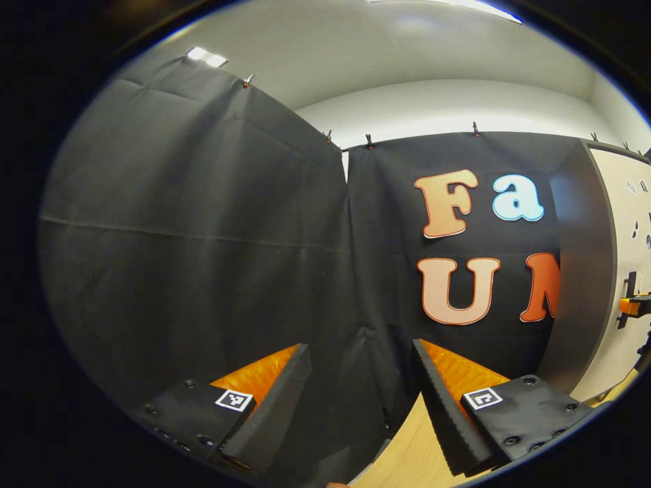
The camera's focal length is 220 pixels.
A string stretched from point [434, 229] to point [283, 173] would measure 648 mm.
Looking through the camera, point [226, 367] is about 410 mm away.
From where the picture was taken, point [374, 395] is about 855 mm away.
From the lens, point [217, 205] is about 481 mm away.
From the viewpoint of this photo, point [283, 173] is 687 mm away.
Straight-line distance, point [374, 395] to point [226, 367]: 864 mm.
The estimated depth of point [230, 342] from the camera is 443 mm.
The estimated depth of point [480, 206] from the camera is 717 mm.
